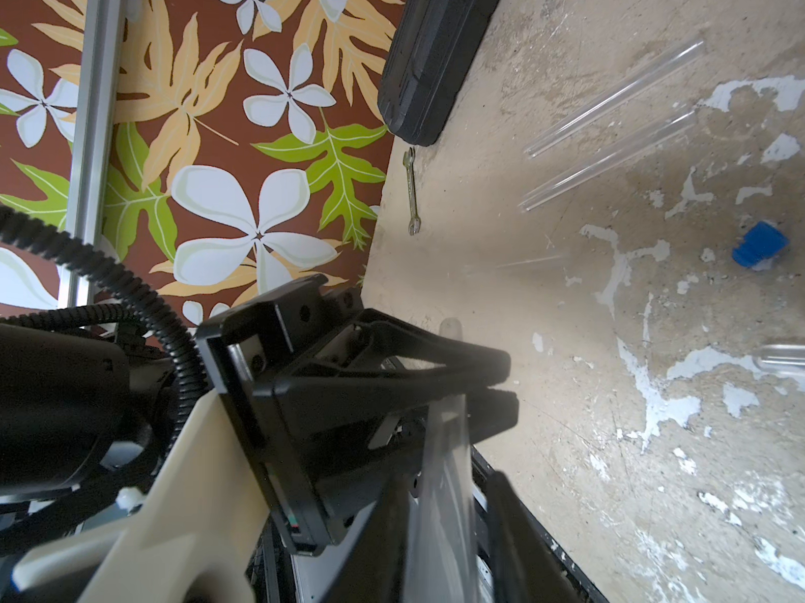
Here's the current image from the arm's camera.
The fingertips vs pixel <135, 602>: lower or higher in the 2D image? higher
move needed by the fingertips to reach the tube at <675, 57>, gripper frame 15.7 cm to the right; 12.0 cm up; 21.8 cm forward
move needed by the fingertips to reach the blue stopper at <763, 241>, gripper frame 16.3 cm to the right; 3.3 cm up; 10.8 cm forward
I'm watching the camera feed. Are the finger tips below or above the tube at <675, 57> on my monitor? below
